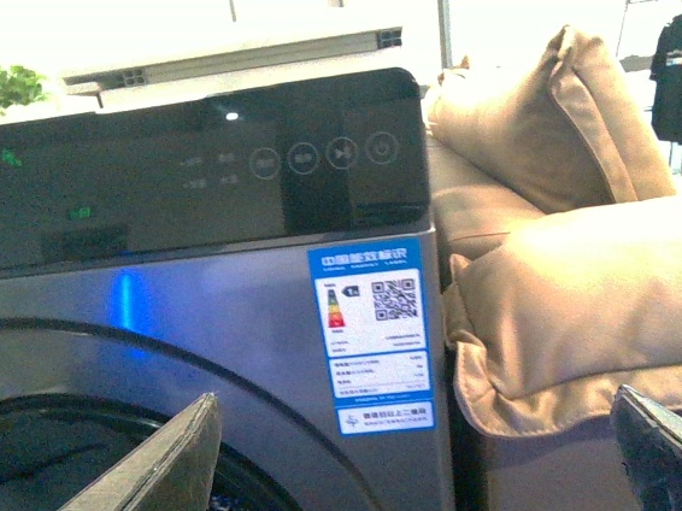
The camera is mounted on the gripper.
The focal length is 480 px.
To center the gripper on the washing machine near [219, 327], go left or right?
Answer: Hmm, left.
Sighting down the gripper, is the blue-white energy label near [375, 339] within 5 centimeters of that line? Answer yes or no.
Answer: No
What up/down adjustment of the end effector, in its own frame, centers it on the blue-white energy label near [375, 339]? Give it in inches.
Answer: Move the gripper 4.3 inches down.
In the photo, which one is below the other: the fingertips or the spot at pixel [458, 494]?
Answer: In the photo, the spot at pixel [458, 494] is below the fingertips.
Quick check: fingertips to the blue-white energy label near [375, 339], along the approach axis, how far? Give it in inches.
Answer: Approx. 7.0 inches.
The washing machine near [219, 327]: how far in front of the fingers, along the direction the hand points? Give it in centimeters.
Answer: 18.2 centimeters ahead.
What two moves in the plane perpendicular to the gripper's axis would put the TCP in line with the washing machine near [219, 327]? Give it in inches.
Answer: It's 4.0 inches left and 4.1 inches down in the gripper's frame.
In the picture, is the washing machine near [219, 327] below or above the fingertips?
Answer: The washing machine near [219, 327] appears above the fingertips in the picture.
